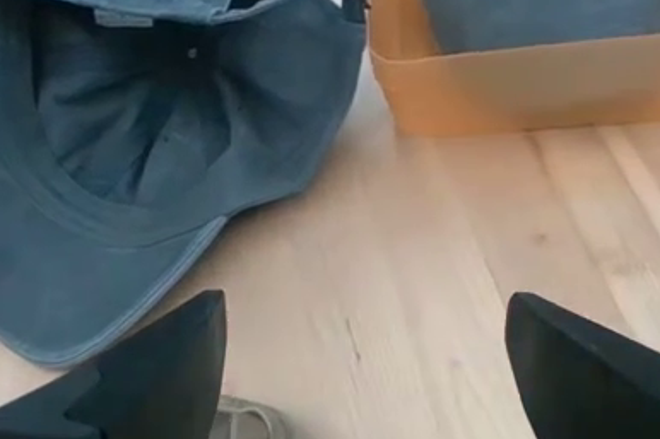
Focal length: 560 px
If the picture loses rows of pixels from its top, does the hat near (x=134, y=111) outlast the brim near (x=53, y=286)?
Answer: no
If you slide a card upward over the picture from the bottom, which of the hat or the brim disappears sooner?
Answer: the brim
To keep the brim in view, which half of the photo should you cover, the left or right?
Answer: right
